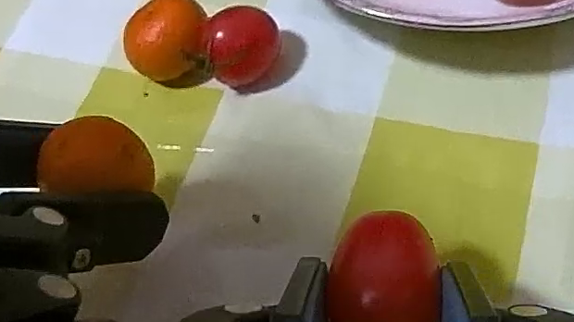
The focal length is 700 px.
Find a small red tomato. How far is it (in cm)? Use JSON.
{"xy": [242, 36], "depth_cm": 22.9}
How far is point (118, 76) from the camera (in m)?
0.25
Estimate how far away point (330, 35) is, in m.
0.26
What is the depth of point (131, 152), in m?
0.17
